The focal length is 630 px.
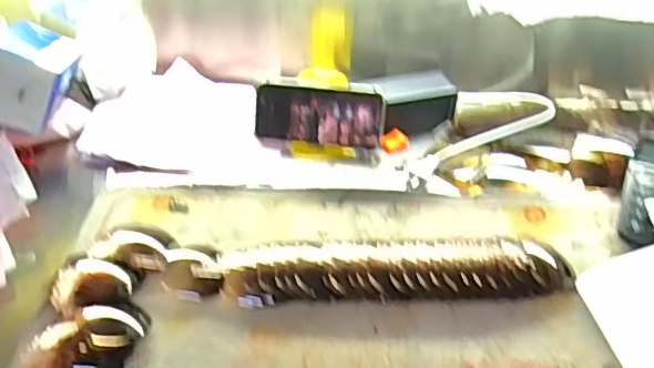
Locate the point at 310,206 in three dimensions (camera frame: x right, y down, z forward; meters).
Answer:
(-0.017, 0.024, 0.665)

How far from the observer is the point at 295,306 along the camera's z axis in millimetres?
553

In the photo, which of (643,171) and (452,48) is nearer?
(643,171)

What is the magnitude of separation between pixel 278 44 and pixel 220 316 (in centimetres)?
51.2

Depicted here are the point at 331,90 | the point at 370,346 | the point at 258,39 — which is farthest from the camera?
the point at 258,39

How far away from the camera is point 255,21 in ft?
3.32

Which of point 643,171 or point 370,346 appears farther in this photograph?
point 643,171

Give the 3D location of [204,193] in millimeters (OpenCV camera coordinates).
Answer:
(-133, 10, 681)

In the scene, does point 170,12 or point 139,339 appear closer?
point 139,339

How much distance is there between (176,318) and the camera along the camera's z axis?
21.22 inches

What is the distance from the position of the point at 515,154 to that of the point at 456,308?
0.837 feet

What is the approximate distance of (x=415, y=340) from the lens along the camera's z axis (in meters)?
0.52

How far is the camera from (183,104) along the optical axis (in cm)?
80.8

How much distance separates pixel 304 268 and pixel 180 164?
0.798 feet

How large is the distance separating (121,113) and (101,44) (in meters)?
0.13

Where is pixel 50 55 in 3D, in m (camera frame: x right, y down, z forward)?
(-0.327, -0.151, 0.741)

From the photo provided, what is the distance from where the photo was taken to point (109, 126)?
2.521ft

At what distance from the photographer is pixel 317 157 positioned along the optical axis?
73.5cm

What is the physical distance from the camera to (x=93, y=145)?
29.12 inches

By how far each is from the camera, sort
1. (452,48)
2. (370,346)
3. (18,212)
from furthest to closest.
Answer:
(452,48), (18,212), (370,346)

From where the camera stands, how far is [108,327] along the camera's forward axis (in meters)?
0.55

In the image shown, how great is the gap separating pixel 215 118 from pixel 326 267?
310 millimetres

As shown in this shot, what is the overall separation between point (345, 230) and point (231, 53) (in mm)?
396
